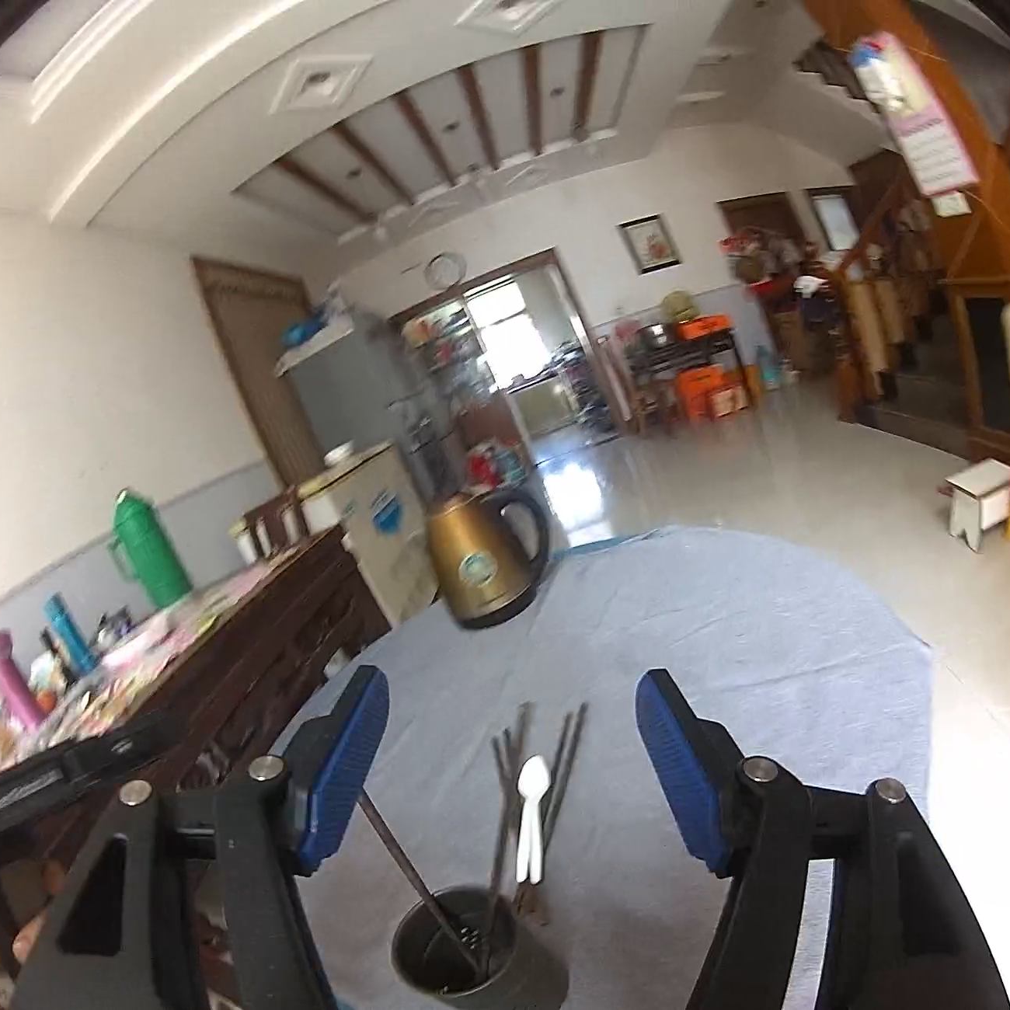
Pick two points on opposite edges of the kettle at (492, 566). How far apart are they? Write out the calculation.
True span ~ 20.4 cm
Edges: (482, 495), (500, 622)
Span in pixels = sqrt((500 - 482)**2 + (622 - 495)**2) = 128 px
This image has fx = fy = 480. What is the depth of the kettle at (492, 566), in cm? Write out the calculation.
Depth = focal length * true span / span in pixels = 480 * 20.4 / 128 = 76.5 cm
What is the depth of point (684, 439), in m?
3.59
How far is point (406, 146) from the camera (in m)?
2.32
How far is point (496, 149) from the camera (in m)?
2.79
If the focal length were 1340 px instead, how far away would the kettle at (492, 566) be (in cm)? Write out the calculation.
Depth = focal length * true span / span in pixels = 1340 * 20.4 / 128 = 213.6 cm
